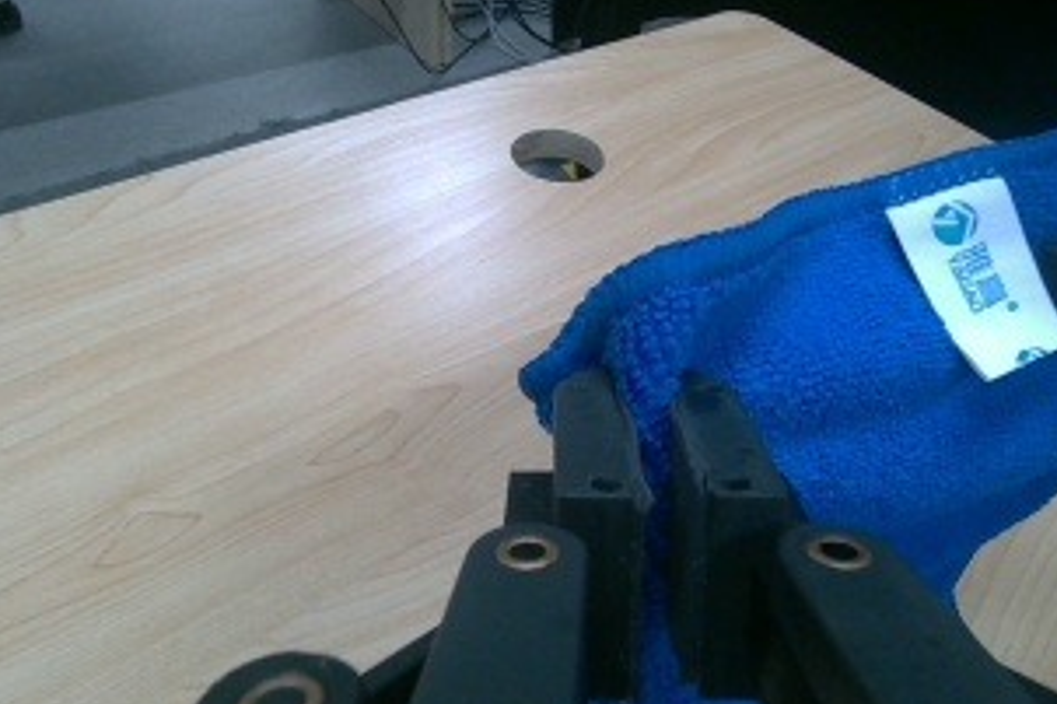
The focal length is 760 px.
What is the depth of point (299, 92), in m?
1.47
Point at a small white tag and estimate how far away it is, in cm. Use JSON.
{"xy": [960, 229], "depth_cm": 13.4}
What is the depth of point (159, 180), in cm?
34.9
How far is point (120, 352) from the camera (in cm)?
28.1
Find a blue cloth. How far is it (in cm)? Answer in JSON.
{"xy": [922, 453], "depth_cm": 12.3}
